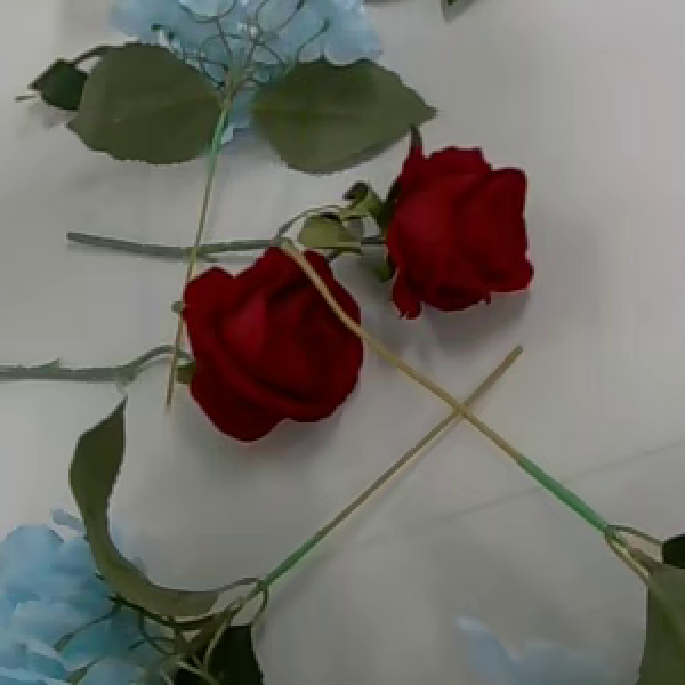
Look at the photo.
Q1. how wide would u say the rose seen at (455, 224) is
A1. 7 centimetres

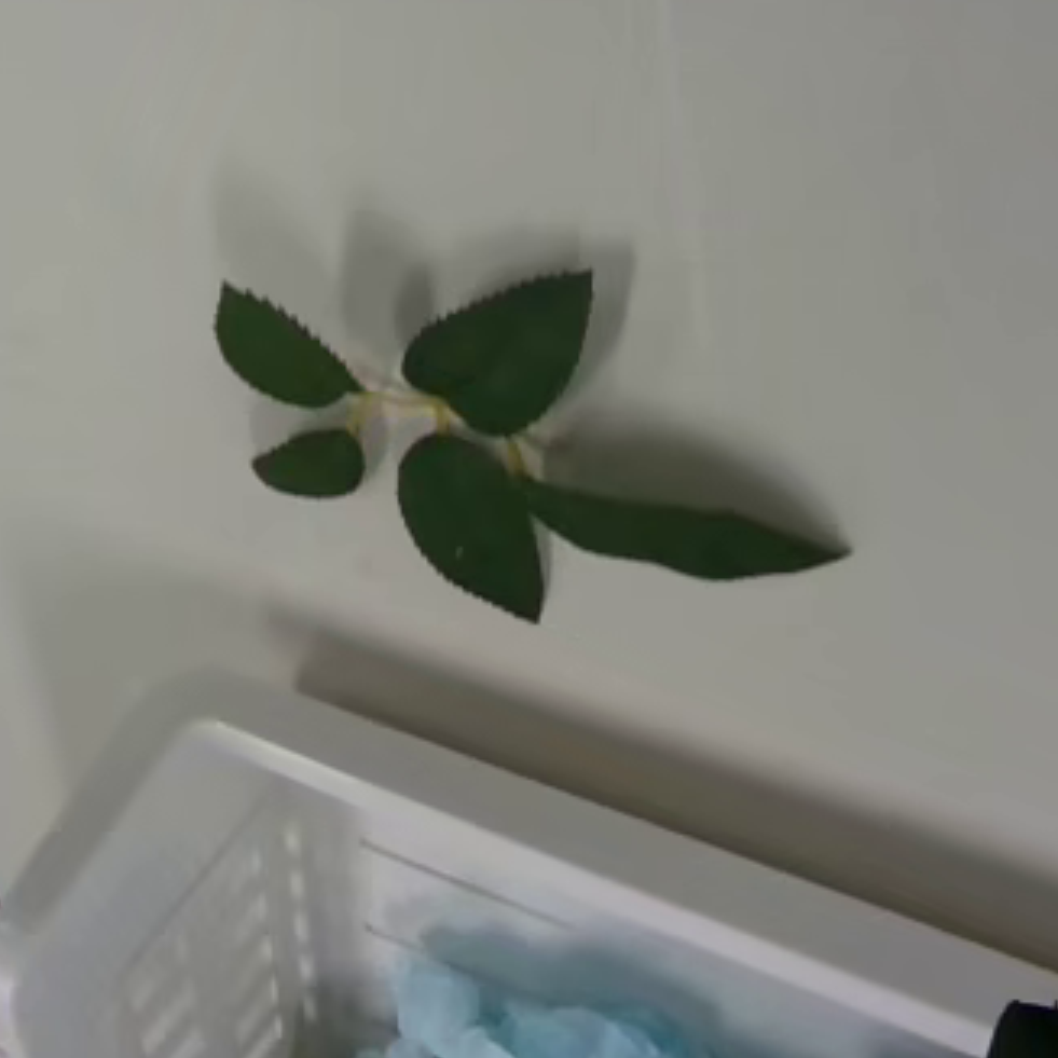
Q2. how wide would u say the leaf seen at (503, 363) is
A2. 3 centimetres

